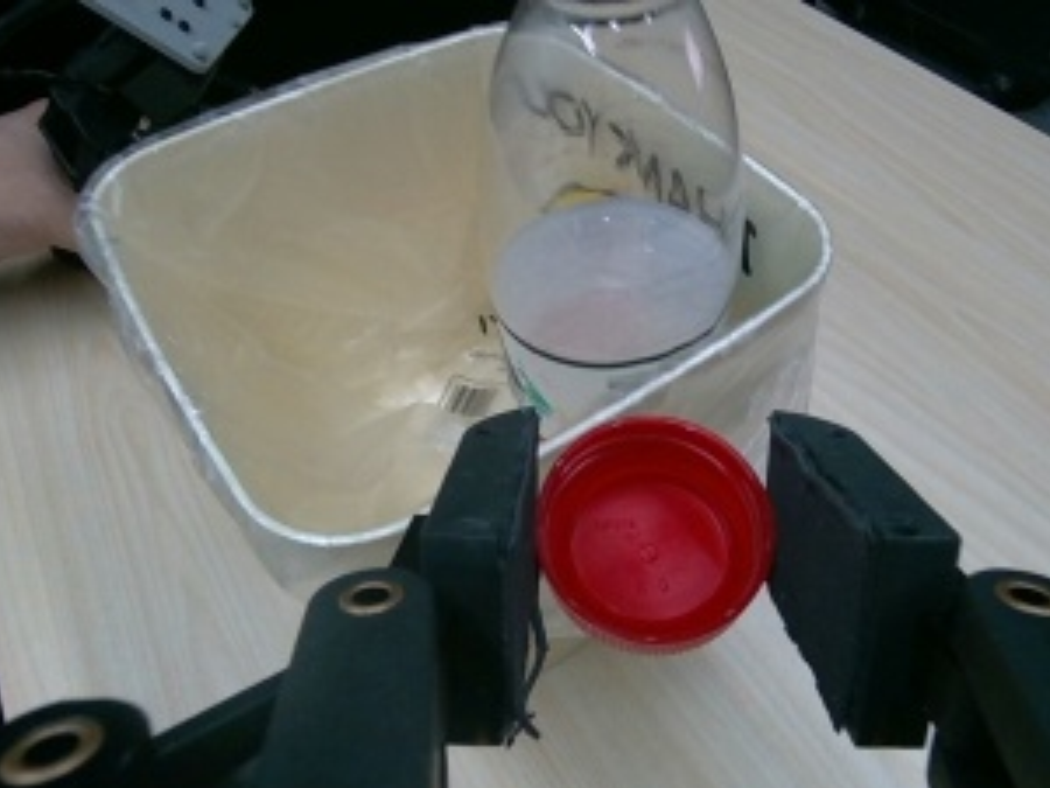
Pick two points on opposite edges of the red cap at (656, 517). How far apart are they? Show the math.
Actual size: about 2.9 cm
Edges: (656, 418), (656, 649)
Size in pixels = 649 - 418 = 231 px
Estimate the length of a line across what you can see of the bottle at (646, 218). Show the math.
Actual size: about 5.8 cm
Edges: (495, 218), (743, 218)
Size in pixels = 743 - 495 = 248 px
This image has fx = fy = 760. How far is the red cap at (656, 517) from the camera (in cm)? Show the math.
Depth = focal length * actual size / size in pixels = 760 * 2.9 / 231 = 9.5 cm
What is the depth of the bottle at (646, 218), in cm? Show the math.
Depth = focal length * actual size / size in pixels = 760 * 5.8 / 248 = 17.8 cm
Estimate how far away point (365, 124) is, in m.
0.253
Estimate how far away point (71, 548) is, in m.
0.302
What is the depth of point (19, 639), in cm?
27.9
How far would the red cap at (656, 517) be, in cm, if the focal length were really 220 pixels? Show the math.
Depth = focal length * actual size / size in pixels = 220 * 2.9 / 231 = 2.8 cm
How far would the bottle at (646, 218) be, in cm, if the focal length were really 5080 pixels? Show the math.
Depth = focal length * actual size / size in pixels = 5080 * 5.8 / 248 = 118.8 cm
